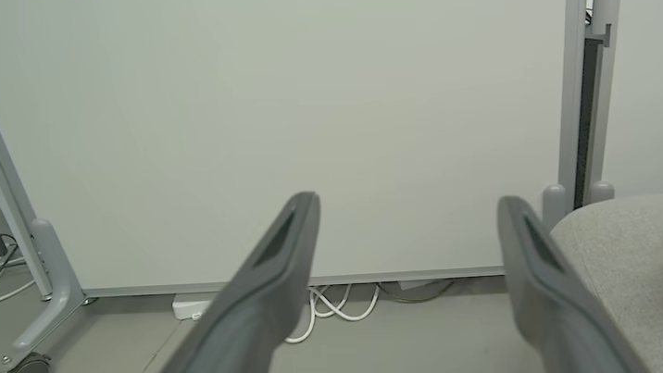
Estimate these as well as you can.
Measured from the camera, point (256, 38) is 721 mm away.
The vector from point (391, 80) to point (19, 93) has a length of 623 mm.
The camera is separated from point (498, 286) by 876 mm.
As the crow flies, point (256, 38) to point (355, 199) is 305 mm.
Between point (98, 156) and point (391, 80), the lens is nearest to point (391, 80).
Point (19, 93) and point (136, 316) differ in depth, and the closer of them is point (19, 93).
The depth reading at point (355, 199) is 805 mm.
